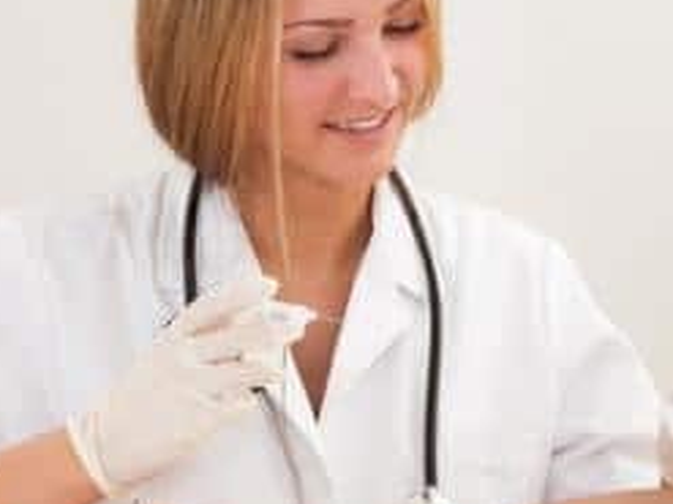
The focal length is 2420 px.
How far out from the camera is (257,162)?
7.31 feet

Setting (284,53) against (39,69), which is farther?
(39,69)

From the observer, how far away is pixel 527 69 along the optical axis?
8.63 feet

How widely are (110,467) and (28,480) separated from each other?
7 cm

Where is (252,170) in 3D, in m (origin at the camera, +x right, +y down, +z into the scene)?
(-0.08, -0.08, 2.24)

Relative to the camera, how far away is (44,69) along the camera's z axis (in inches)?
110

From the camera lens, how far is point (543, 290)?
226cm

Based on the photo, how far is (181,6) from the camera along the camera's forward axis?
219cm

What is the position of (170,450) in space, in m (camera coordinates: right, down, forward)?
(-0.13, 0.16, 1.98)

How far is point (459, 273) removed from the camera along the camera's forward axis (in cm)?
225

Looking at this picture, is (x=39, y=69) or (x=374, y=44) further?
(x=39, y=69)

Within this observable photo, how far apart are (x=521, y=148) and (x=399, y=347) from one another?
495 millimetres

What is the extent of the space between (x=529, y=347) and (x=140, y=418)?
43 cm

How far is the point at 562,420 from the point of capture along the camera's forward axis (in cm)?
223

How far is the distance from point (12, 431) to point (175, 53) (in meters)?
0.37

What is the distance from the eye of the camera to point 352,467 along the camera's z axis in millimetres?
2184

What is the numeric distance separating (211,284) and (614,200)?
613mm

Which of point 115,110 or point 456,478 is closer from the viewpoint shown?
point 456,478

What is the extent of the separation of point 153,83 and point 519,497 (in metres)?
0.50

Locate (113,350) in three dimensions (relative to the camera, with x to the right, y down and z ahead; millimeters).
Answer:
(-200, 88, 2205)

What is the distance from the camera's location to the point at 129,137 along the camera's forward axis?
2783 mm
